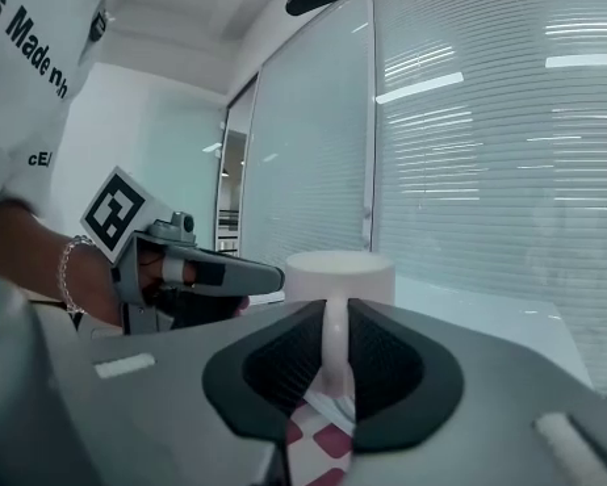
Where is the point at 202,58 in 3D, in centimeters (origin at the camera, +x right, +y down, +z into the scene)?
(-157.3, -246.8, 200.0)

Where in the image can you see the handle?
(333, 338)

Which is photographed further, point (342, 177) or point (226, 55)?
point (226, 55)

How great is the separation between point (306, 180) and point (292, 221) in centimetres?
23.1

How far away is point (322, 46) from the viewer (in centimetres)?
79.8

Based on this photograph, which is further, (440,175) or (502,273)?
(440,175)

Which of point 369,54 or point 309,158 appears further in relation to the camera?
point 309,158

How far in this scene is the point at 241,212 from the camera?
1690 millimetres

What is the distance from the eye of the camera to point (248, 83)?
1765 millimetres

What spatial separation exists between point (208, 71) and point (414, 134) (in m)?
3.097

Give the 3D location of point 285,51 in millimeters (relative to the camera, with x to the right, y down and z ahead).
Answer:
(-211, -1442, 1122)

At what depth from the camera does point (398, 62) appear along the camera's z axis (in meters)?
0.483

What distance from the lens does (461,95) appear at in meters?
0.351

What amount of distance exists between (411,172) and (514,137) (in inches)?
12.14

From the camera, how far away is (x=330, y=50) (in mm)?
749

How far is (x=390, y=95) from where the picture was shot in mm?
532

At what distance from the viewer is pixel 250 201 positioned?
151.5 cm

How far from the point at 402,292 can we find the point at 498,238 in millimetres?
318
